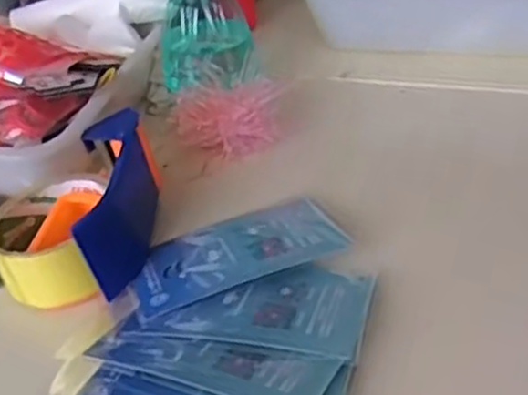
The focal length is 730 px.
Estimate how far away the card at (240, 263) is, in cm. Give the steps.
Endpoints: (133, 291), (332, 219)
Physical span ≈ 13.8 cm
Span in pixels = √((332 - 133)² + (291 - 219)²) = 212 px
Depth = focal length · physical span / span in pixels = 730 · 13.8 / 212 = 47.5 cm
